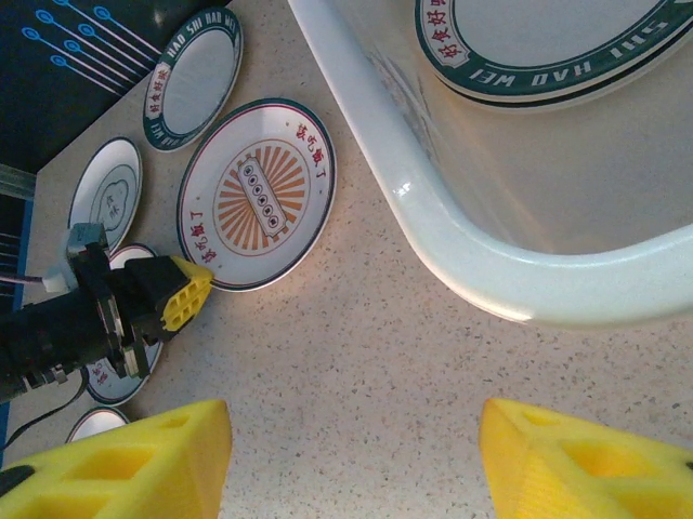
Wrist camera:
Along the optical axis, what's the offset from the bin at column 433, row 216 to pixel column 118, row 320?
8.1 in.
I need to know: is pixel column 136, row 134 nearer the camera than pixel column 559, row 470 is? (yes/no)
No.
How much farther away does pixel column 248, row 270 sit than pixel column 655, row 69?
6.1 in.
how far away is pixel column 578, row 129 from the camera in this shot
9.9 in.
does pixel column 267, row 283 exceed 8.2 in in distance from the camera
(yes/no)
Yes.
